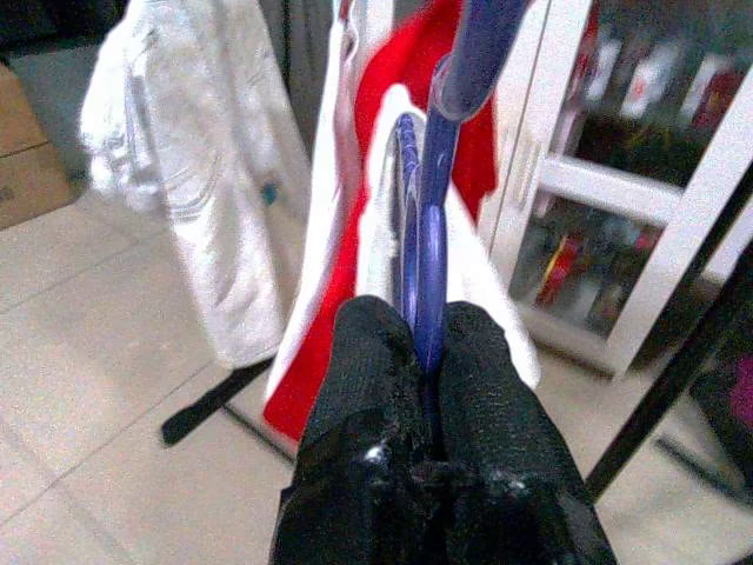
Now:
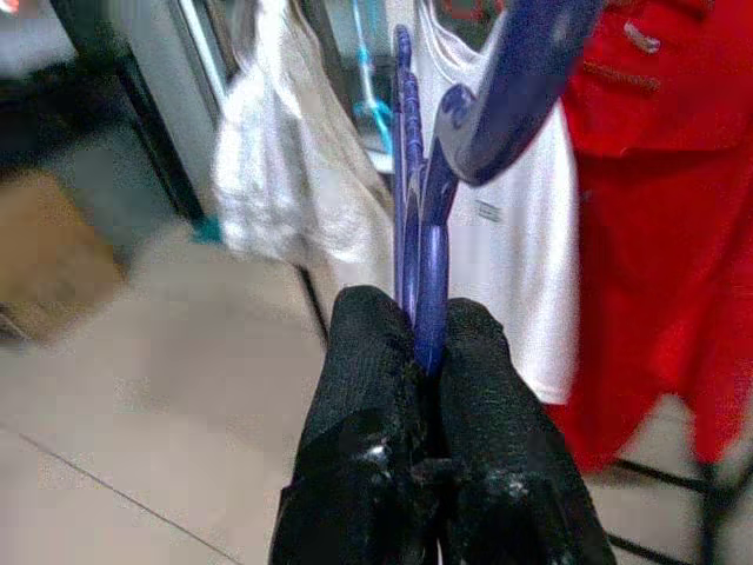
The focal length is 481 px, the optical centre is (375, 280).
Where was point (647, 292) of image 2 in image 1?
hidden
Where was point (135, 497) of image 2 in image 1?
out of view
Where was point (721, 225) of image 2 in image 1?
hidden
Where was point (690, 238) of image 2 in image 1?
hidden
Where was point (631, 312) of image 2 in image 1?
hidden
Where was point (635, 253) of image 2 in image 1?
hidden
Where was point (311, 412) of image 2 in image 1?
on the gripper
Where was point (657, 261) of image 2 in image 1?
hidden
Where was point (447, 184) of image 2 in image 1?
on the gripper
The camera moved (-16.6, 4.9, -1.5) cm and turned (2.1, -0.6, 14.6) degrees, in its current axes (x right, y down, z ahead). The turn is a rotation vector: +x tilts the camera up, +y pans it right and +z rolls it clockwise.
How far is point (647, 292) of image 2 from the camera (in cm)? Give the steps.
Same point in image 1: hidden, so can't triangulate
Depth ~ 41.1 cm
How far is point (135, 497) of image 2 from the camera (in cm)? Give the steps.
Same point in image 1: out of view, so can't triangulate
Depth ~ 97.8 cm
